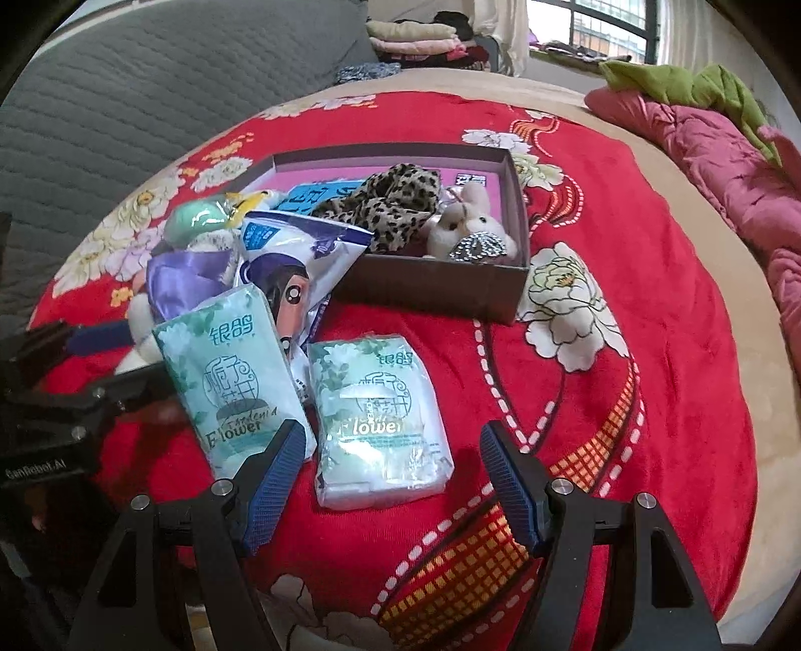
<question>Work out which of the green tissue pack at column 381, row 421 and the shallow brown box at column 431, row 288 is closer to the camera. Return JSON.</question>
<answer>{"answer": "green tissue pack"}</answer>
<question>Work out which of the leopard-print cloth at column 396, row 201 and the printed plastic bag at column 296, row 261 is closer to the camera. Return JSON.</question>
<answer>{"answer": "printed plastic bag"}</answer>
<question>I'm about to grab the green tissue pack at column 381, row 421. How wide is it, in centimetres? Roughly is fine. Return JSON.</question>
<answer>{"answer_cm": 5}</answer>
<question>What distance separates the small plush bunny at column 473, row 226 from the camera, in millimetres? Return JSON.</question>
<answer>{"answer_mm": 156}</answer>
